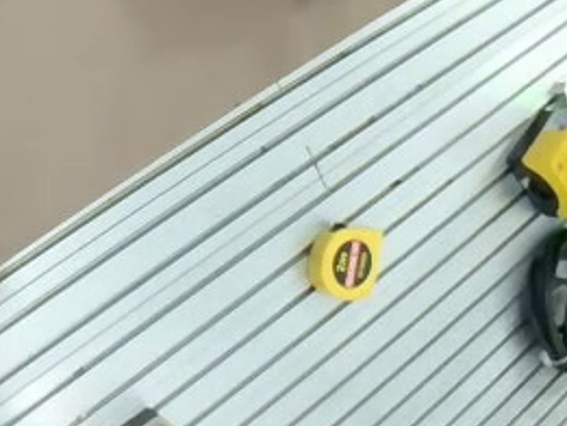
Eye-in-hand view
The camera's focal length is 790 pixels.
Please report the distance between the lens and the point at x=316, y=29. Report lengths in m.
~0.45 m
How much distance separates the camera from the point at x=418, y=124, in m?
~0.68 m
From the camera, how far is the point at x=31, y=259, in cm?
~52 cm
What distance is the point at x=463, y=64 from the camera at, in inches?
~28 in
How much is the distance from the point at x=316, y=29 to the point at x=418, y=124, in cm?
~25 cm
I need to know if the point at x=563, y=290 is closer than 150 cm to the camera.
Yes
